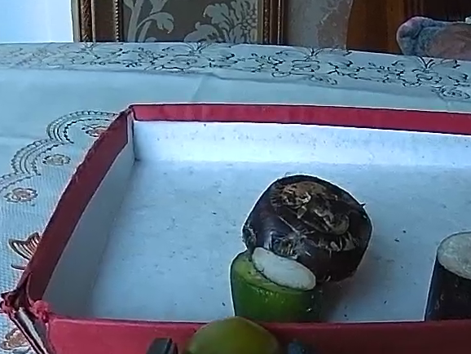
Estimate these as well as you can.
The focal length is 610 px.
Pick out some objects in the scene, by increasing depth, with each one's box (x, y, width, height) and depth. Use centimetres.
dark purple eggplant piece: [242, 175, 130, 110]; 19.8 cm
green cucumber piece: [230, 251, 93, 71]; 20.7 cm

